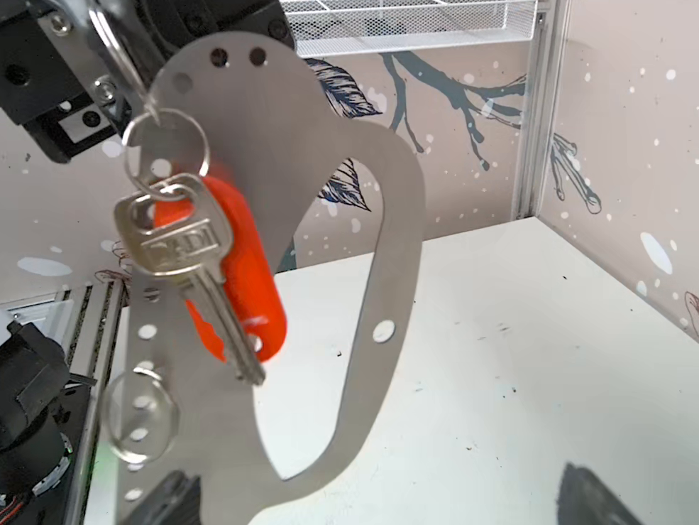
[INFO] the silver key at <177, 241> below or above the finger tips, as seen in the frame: above
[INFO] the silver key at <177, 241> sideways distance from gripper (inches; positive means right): -1.7
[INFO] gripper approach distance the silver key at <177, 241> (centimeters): 3.2
